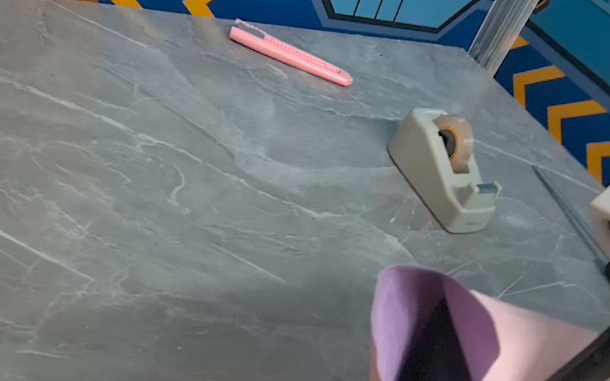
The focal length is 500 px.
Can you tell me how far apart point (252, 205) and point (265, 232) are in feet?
0.091

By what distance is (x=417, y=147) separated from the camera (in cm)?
47.4

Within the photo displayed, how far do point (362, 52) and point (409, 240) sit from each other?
31.7cm

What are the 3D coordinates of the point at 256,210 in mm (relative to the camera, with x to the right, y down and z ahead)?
(-36, 15, 389)

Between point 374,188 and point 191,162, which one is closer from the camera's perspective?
point 191,162

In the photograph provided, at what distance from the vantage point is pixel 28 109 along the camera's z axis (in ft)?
1.270

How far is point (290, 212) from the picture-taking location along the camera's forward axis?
1.308ft

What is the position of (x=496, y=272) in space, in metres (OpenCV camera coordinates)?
(0.169, 0.068, 0.430)

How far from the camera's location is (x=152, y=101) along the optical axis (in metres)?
0.444

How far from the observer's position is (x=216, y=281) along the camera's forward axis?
329mm

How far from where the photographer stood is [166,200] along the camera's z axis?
366mm

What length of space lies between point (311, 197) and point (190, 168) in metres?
0.099

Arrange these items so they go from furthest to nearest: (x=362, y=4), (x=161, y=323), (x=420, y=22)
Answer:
1. (x=420, y=22)
2. (x=362, y=4)
3. (x=161, y=323)

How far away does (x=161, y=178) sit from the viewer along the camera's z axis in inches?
14.97

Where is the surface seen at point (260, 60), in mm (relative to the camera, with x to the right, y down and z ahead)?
(-47, -130, 558)

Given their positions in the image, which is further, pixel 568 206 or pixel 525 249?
pixel 568 206

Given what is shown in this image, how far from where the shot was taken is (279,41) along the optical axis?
1.880 ft

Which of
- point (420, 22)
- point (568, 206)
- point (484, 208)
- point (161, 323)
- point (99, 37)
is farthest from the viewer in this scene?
point (420, 22)

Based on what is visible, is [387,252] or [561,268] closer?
[387,252]

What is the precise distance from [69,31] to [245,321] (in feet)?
1.040

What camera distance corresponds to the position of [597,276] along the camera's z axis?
1.563 ft

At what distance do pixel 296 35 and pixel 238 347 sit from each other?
0.425 m

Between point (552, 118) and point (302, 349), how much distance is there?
61.4 cm
